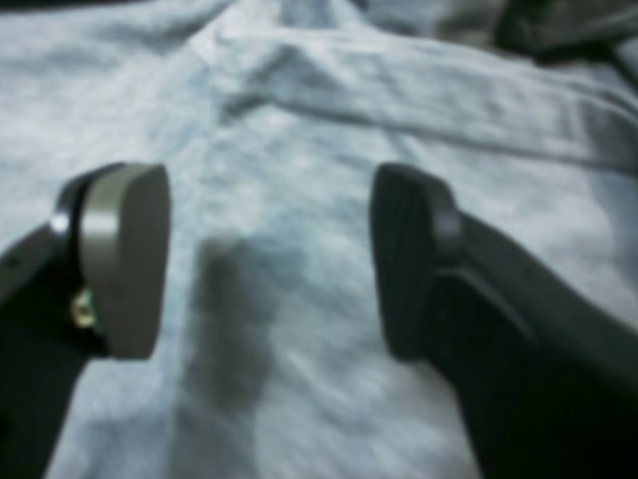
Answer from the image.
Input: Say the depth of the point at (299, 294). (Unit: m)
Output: 0.173 m or so.
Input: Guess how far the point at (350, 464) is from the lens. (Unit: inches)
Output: The camera is 6.7 in from the point at (350, 464).
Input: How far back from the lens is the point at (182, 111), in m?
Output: Estimated at 0.177 m.
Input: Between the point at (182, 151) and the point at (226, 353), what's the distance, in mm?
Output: Somewhere around 77 mm.
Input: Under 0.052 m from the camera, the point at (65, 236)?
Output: Nope
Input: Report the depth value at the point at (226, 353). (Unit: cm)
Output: The depth is 16.9 cm.
